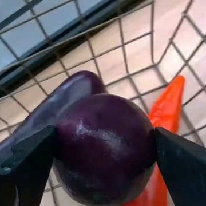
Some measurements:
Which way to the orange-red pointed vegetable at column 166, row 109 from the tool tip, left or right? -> right
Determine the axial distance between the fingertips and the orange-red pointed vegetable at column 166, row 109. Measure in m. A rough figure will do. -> 0.05
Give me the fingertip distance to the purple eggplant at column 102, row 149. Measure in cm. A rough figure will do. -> 2
